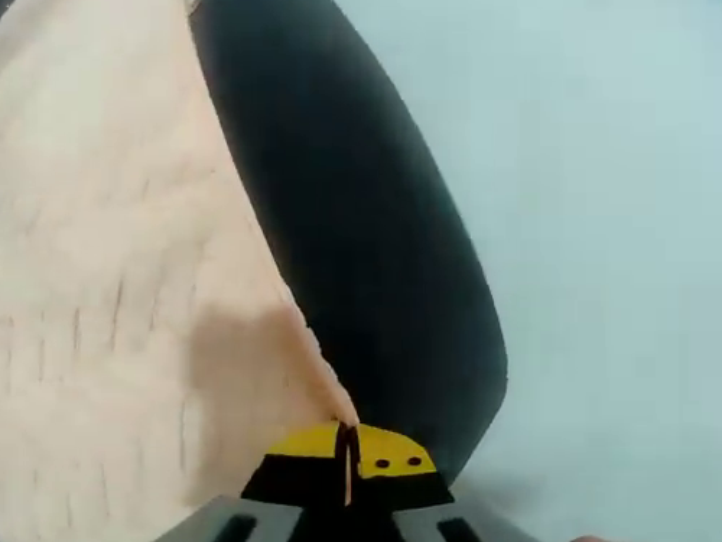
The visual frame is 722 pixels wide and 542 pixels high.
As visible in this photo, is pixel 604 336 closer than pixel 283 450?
No

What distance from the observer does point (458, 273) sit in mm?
283

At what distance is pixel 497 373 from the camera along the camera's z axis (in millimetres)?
292

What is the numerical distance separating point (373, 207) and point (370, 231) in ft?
0.076

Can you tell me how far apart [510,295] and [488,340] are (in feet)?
0.203

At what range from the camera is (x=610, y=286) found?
0.768ft

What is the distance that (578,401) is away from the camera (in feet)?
0.877

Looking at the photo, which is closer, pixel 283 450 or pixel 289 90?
pixel 283 450

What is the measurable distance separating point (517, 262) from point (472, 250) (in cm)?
5.3

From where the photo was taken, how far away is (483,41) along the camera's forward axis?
261 mm

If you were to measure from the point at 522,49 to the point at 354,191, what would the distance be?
0.265 meters

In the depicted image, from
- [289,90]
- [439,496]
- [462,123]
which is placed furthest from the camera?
[462,123]

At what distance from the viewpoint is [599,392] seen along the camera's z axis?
24.8 centimetres

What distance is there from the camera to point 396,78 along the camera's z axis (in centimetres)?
35.3

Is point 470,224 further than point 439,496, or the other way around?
point 470,224

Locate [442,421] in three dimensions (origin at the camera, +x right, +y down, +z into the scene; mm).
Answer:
(62, 112, 204)

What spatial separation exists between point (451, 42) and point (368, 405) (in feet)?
1.293

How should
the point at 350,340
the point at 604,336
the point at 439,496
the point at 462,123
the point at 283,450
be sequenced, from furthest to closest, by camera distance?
1. the point at 462,123
2. the point at 604,336
3. the point at 350,340
4. the point at 283,450
5. the point at 439,496

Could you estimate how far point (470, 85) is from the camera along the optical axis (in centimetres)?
29.2

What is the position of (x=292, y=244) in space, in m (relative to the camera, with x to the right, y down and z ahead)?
(-0.036, -0.014, 0.158)

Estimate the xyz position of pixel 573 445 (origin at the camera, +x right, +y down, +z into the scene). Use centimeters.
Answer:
(27.3, 21.7, 27.0)

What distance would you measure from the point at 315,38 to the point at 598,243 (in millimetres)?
356

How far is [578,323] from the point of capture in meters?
0.264
